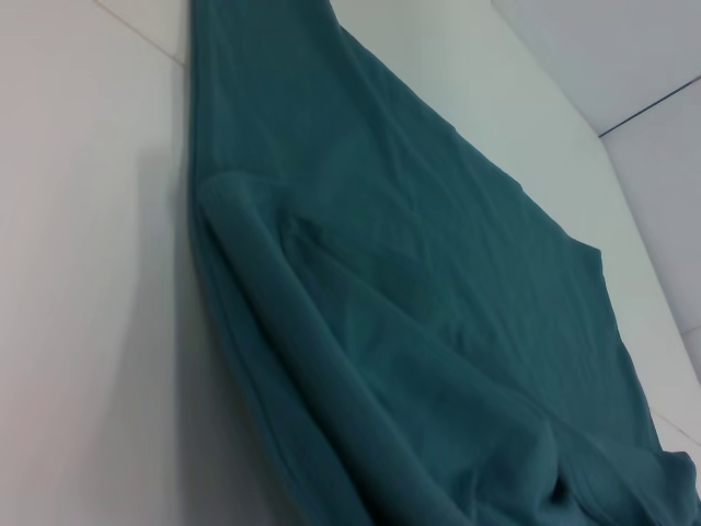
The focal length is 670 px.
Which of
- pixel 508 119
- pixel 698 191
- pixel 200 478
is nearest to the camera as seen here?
pixel 200 478

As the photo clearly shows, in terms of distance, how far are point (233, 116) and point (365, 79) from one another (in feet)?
0.51

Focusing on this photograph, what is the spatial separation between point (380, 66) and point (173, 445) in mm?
349

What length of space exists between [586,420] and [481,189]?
19.3 centimetres

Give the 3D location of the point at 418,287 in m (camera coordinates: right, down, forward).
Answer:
(0.043, 0.012, 0.379)

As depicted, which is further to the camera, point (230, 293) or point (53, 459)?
point (230, 293)

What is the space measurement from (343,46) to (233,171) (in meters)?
0.20

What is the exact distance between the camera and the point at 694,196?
967 millimetres

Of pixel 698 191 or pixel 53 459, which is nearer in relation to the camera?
pixel 53 459

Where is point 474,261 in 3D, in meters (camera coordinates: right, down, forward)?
(0.091, -0.004, 0.463)

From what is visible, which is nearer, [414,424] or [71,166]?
[71,166]

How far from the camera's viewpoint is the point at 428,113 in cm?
52.2

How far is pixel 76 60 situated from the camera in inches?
10.23

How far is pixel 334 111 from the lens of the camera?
15.87 inches

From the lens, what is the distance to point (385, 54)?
518 millimetres

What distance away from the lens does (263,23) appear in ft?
1.26

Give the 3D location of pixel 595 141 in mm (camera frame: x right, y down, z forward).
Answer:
(397, -198, 1062)

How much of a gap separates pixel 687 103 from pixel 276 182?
0.92m

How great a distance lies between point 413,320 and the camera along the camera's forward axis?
352mm

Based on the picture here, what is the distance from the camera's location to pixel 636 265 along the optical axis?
0.89 meters

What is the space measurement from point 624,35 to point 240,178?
858 millimetres

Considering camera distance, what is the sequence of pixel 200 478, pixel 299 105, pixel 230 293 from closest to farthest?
pixel 200 478, pixel 230 293, pixel 299 105

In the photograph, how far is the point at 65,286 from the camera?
0.21 m
